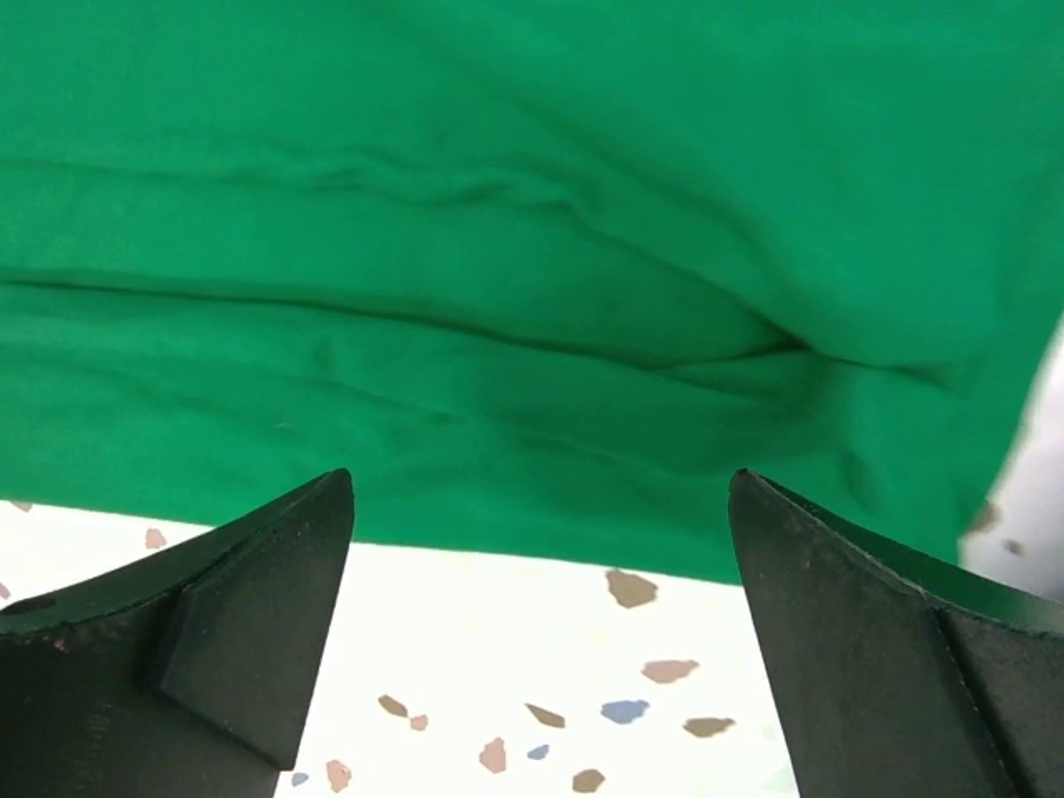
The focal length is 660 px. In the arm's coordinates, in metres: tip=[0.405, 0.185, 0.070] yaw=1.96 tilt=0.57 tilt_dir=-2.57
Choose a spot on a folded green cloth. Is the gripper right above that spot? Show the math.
Folded green cloth: at (501, 250)
Spot straight below the gripper: (561, 412)
Offset right in the image ≈ -0.017 m
Offset up in the image ≈ 0.049 m
Image right, in the arm's axes = (cos(yaw), sin(yaw)) = (cos(1.96), sin(1.96)) = (-0.379, 0.925)
Image up, in the arm's axes = (-sin(yaw), cos(yaw)) = (-0.925, -0.379)
Move = offset right · image right + offset up · image up = -0.017 · (-0.379, 0.925) + 0.049 · (-0.925, -0.379) = (-0.039, -0.034) m
Target = tip + move = (0.405, 0.185) + (-0.039, -0.034) = (0.366, 0.151) m
Distance to move = √((-0.039)² + (-0.034)²) = 0.052 m
Lined up (within 0.02 m)? 0.052 ≥ 0.02, so no
